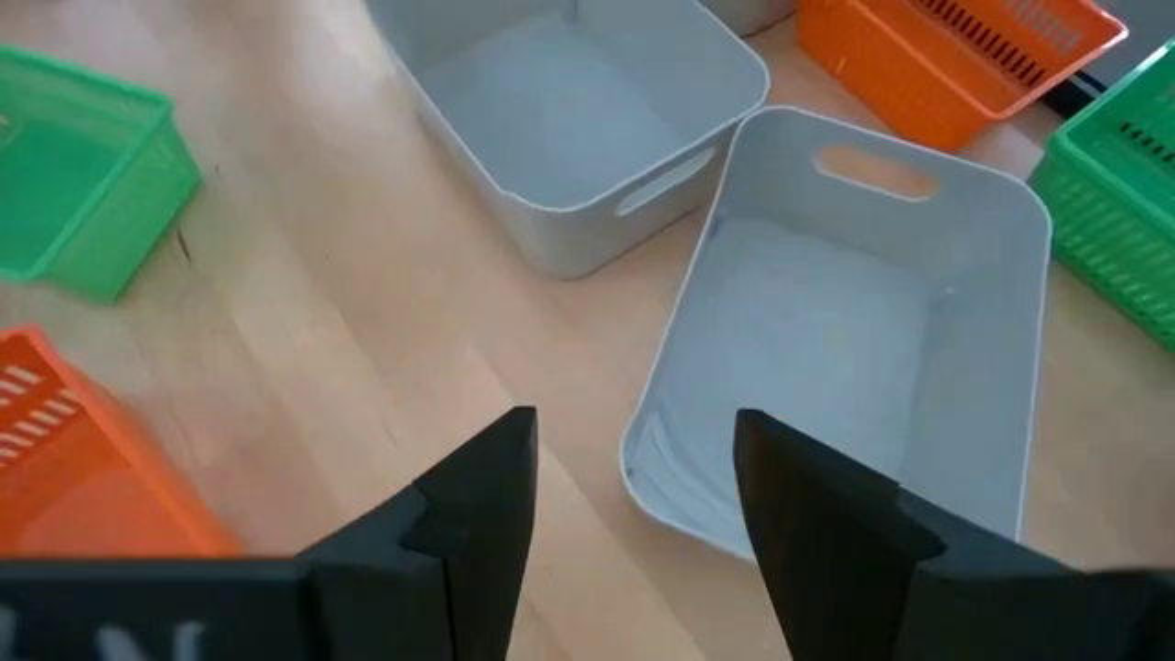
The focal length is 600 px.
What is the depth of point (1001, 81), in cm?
37.8
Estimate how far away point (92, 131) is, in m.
0.34
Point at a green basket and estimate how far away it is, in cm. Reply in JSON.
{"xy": [67, 118], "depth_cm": 33.6}
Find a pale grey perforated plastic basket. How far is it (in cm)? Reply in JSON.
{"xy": [854, 327], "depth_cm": 31.6}
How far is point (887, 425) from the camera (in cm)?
29.6
